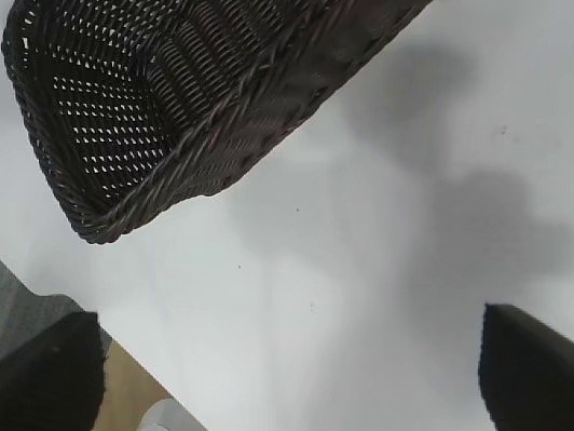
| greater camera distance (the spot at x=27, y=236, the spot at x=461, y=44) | the spot at x=27, y=236 |
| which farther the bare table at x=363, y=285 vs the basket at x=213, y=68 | the basket |
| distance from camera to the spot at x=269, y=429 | 12.8 inches |
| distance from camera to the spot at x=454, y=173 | 11.7 inches |
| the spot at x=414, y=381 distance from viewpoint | 11.5 inches |
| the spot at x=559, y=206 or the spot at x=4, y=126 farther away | the spot at x=4, y=126 |
